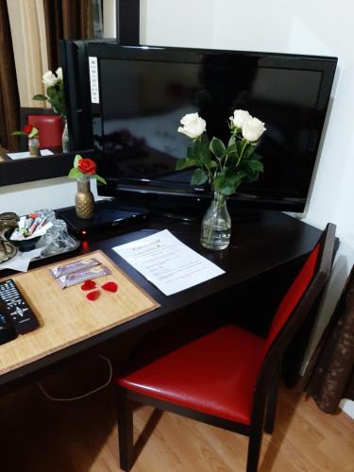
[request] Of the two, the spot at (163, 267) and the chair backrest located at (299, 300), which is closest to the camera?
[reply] The chair backrest located at (299, 300).
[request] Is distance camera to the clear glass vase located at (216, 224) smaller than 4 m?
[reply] Yep.
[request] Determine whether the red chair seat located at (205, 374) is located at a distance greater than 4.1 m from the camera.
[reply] Nope.
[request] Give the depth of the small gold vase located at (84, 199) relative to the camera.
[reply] 1.77 m.
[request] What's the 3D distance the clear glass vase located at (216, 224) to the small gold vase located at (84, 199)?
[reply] 0.43 m.
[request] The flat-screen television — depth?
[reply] 1.74 m.
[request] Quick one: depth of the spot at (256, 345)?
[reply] 1.75 m.
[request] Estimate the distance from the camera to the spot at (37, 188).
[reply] 1.86 m.
